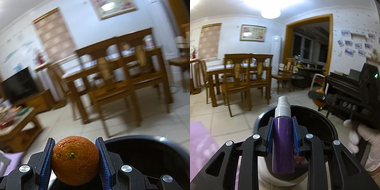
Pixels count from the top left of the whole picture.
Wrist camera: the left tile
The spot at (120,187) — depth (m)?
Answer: About 0.064 m.
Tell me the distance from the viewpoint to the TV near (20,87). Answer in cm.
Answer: About 346.8 cm.
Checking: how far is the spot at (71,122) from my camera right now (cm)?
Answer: About 234.7 cm.
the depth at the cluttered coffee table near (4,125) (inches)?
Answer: About 71.4 in.
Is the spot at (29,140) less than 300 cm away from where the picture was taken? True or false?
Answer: True.
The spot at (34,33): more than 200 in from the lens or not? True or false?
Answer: False.
